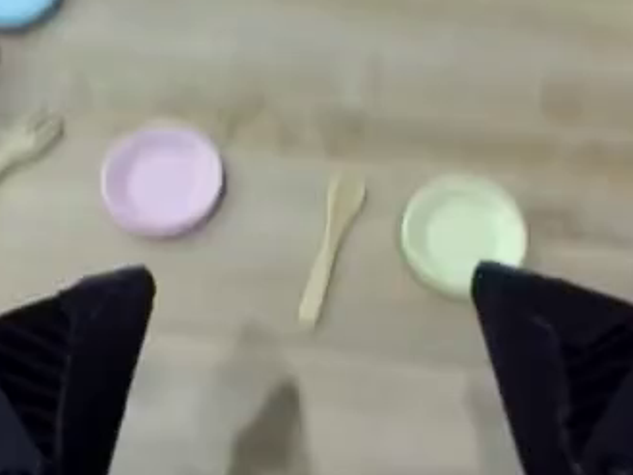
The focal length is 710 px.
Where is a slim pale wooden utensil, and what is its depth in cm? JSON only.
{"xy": [332, 250], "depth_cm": 45.2}
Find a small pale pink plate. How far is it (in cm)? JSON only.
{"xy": [161, 180], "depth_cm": 46.5}
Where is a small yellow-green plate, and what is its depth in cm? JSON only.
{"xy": [464, 234], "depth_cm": 45.3}
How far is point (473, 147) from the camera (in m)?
0.485
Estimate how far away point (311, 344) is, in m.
0.431
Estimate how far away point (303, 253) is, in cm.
45.3
